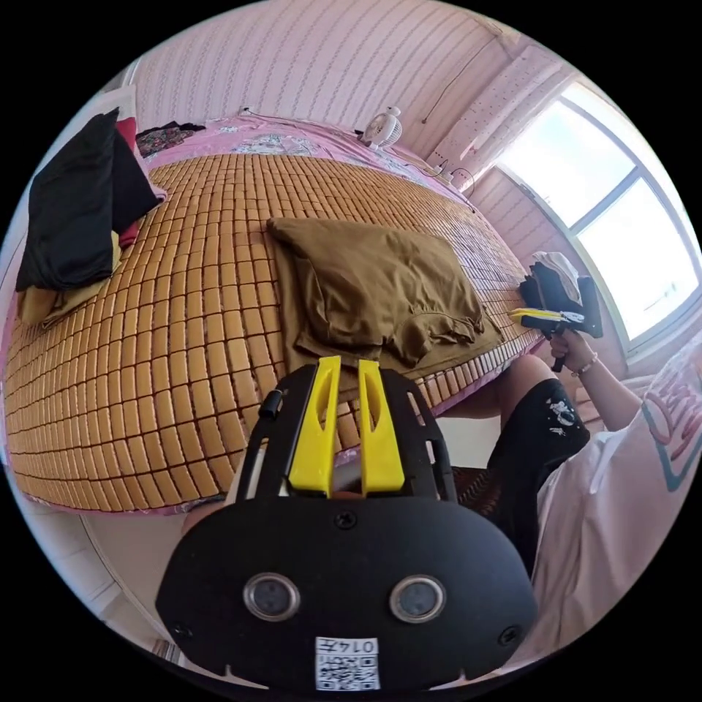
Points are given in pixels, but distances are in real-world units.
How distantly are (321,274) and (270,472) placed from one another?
0.243m

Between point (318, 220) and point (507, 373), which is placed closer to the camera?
point (318, 220)

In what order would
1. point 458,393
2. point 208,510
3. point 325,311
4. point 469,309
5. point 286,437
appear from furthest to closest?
point 469,309 → point 458,393 → point 325,311 → point 208,510 → point 286,437

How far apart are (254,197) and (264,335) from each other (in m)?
0.311

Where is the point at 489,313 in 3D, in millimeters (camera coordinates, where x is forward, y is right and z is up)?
(435, 327, 108)

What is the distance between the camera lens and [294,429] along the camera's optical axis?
76mm

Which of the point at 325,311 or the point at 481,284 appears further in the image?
the point at 481,284

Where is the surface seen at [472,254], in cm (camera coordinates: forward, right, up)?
(54.6, 37.3, 32.6)

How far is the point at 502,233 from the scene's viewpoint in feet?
3.852

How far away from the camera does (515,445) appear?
1.005 feet

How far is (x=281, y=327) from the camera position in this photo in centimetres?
23.0

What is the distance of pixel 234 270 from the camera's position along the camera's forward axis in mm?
229

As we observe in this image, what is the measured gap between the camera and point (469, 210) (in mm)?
841

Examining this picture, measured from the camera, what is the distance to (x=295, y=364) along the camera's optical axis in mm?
218

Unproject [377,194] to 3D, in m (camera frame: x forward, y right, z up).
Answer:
(0.480, 0.063, 0.468)

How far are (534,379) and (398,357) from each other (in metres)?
0.369

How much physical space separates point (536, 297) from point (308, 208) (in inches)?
30.67

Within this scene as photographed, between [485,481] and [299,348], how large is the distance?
0.433m

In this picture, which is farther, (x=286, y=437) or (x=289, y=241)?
(x=289, y=241)

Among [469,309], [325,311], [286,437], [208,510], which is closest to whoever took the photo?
[286,437]

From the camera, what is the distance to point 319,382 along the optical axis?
10.0cm

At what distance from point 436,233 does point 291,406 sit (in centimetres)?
61.2

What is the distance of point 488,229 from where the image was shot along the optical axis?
81.7 centimetres
